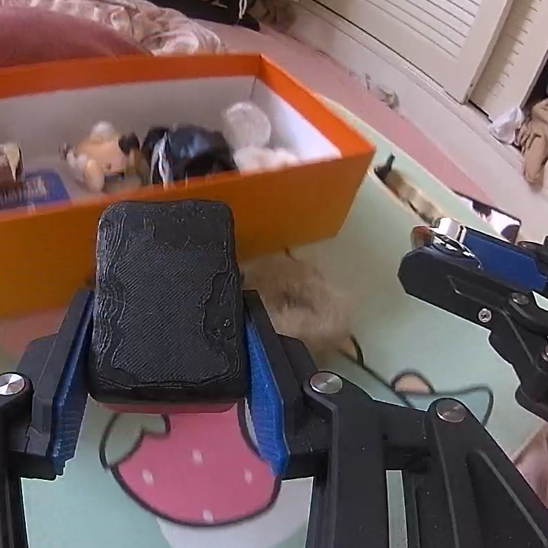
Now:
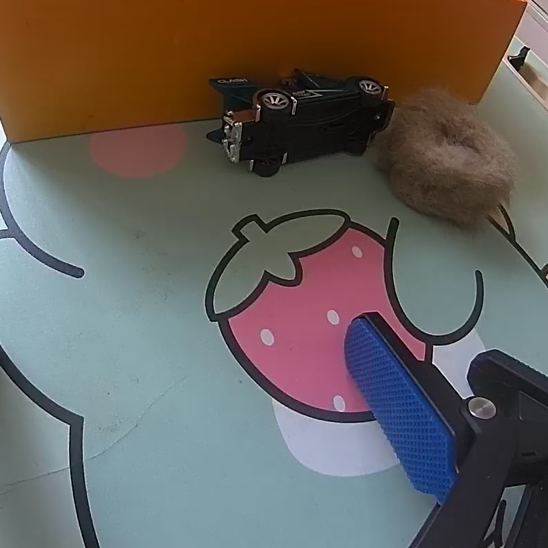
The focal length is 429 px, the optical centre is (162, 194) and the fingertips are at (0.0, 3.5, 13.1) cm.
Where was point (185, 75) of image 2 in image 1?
[68, 277]
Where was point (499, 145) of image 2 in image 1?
[337, 298]
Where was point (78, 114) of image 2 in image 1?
out of view
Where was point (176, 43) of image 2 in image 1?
[57, 264]
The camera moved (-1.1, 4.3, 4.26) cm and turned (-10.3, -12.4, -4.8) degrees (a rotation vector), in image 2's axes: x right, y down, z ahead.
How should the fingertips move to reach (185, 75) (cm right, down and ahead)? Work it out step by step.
In image 1: (68, 277)
Lens distortion: small
Without the rotation = (68, 277) rotated by (10.3, 12.4, 4.8) degrees = (160, 194)
Disparity in y = 194 - 75 = 119 px
Pixels from centre = 194 - 194 = 0 px
Depth = (focal length · move down - pixels from centre · move ahead) / disparity = (429 · 4.3 - 0 · 4.26) / 119 = (1844.7 - 0) / 119 = 1844.7 / 119 = 15.5 cm
Right of the camera = (x - centre x) · depth / focal length = (185 - 162) · 15.5 / 429 = 0.8 cm
Down from the camera = (y - centre y) · depth / focal length = (75 - 194) · 15.5 / 429 = -4.3 cm
Offset = (right, down, depth) - fingertips = (0.8, -4.3, 15.5) - (0.0, 3.5, 13.1) = (0.8, -7.8, 2.4) cm
If I closed now, would that point be between the fingertips? no
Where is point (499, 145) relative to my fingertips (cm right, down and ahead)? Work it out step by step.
In image 1: (337, 298)
Lens distortion: too large to triangulate
Depth by eye ≈ 12.1 cm
Right of the camera ≈ 12.4 cm
Down from the camera ≈ -1.8 cm
Offset = (right, down, depth) - fingertips = (12.4, -1.8, 12.1) - (0.0, 3.5, 13.1) = (12.4, -5.3, -1.0) cm
If I closed now, would that point be between the fingertips? no
